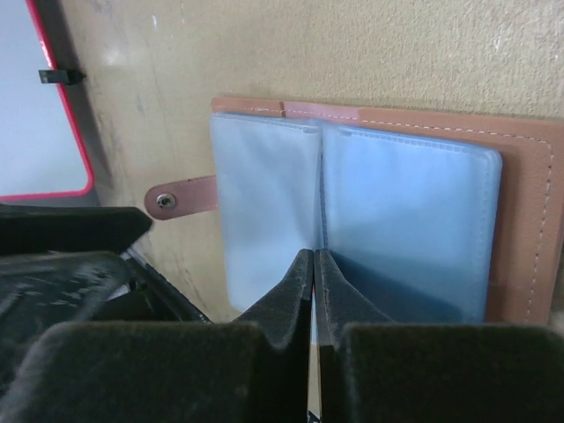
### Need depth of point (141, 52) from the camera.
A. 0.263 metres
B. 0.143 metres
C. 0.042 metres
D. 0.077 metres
A

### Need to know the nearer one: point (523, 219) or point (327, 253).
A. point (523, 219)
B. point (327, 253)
A

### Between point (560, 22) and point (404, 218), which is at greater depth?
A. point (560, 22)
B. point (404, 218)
B

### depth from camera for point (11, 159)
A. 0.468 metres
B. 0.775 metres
A

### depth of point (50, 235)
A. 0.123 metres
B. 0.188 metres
B

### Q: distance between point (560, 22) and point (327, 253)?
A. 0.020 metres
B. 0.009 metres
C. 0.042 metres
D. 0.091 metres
D

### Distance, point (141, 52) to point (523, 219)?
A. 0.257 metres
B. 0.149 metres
A

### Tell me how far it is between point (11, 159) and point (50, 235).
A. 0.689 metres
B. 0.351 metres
B

